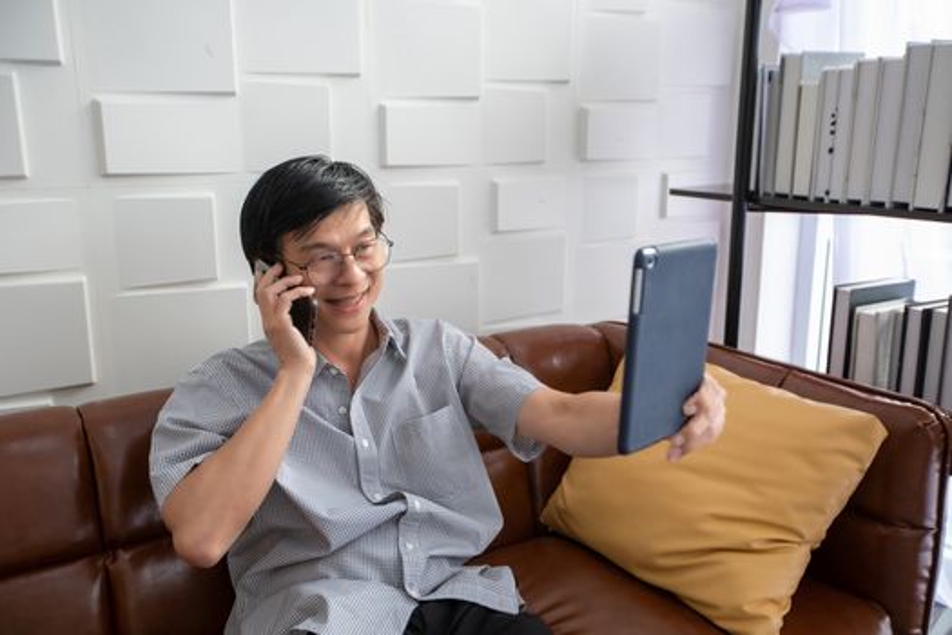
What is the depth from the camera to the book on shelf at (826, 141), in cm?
177.6
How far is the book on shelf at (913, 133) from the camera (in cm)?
160.5
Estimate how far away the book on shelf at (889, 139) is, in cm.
165.0
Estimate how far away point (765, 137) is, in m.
1.93
